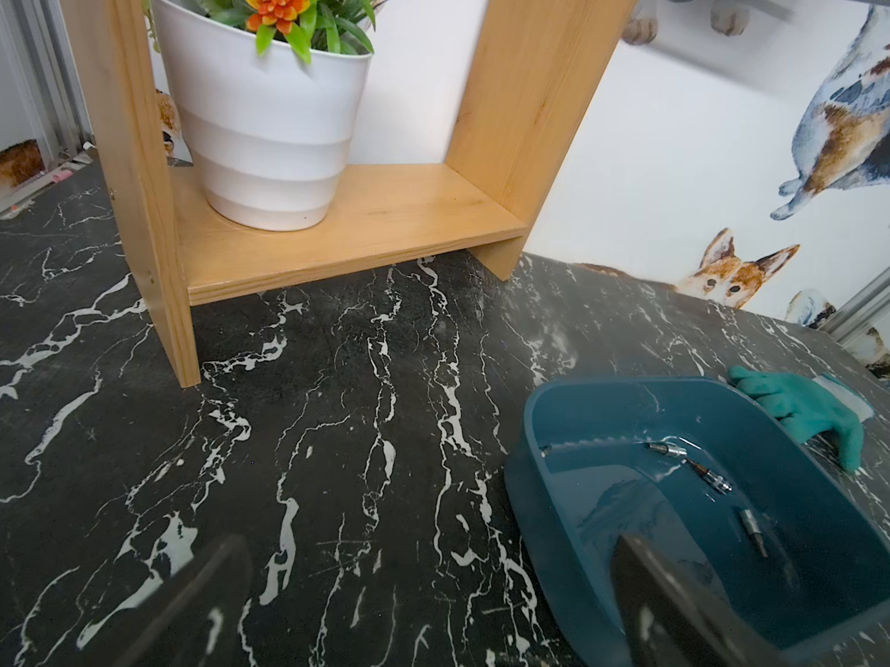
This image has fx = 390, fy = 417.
Operator: find the forward offset of the dark teal storage box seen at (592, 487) from the fingertips along the gripper's pointing direction
Robot: 154 mm
Operator: do i go right to grab the dark teal storage box? Reply YES or NO.
Robot: YES
